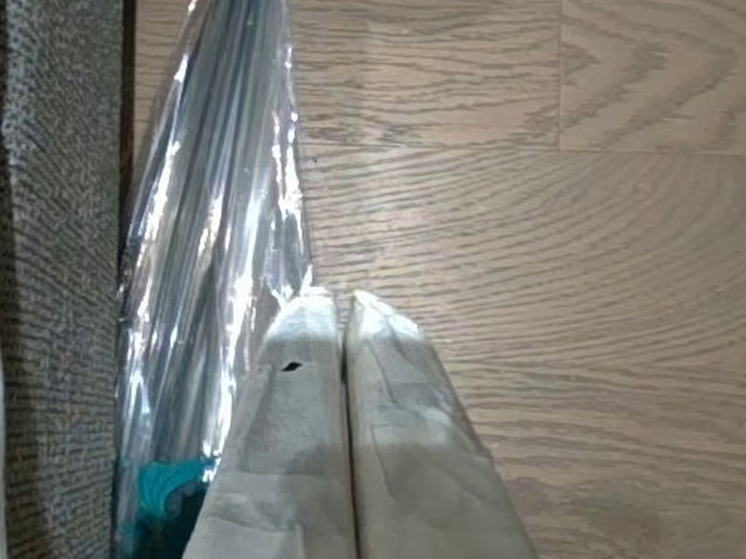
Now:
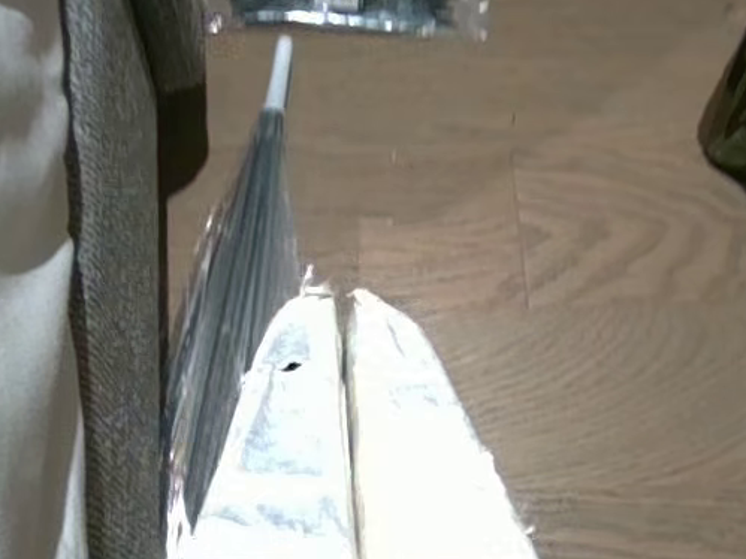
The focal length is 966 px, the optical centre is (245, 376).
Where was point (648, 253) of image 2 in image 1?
[707, 90]
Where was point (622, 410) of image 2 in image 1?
[651, 278]
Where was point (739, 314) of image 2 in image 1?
out of view
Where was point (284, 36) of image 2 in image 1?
out of view
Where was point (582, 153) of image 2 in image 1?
out of view
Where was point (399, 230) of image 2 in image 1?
[416, 42]
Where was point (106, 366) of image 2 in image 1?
[44, 263]
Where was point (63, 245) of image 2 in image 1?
out of view
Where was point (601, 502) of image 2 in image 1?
[613, 382]
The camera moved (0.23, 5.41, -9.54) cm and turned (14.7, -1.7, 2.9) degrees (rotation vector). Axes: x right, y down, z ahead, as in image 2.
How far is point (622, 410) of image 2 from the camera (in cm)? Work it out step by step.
Same point in image 1: (651, 278)
Lens distortion: small
With the camera's turn undone = (651, 278) rotated by (-14.7, 1.7, -2.9) degrees = (688, 506)
Shift in y = 506 - 410 = 96 px
Pixels from centre = 506 - 376 = 130 px
Depth = (focal length × move down - pixels from centre × move ahead) / shift = (966 × 5.41 - 130 × (-9.54)) / 96 = (5226.06 - (-1240.2)) / 96 = 6466.26 / 96 = 67.4 cm
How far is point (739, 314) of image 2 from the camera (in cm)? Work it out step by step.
Same point in image 1: out of view, so can't triangulate
Depth ≈ 69.3 cm
